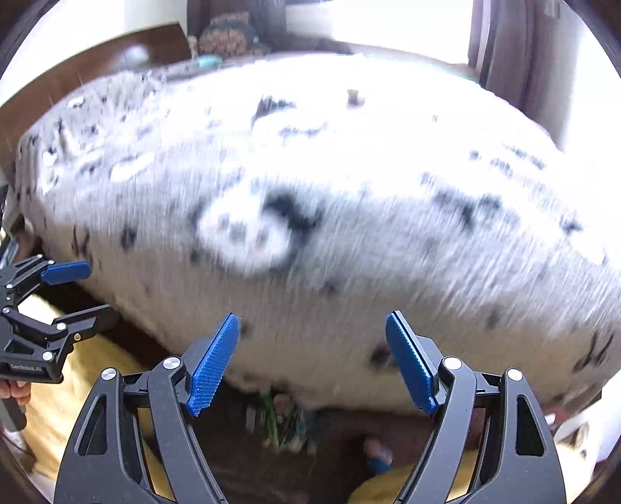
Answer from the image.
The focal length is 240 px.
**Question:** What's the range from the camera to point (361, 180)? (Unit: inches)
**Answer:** Close to 7.4 in.

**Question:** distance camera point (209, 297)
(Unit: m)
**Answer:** Estimated at 0.163 m.

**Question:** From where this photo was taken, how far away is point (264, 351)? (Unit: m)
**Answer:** Depth: 0.169 m.

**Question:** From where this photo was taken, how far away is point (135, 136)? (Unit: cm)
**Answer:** It's roughly 36.4 cm from the lens.

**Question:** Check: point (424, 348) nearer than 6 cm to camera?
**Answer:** no

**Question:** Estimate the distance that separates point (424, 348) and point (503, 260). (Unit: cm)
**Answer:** ~11.4 cm

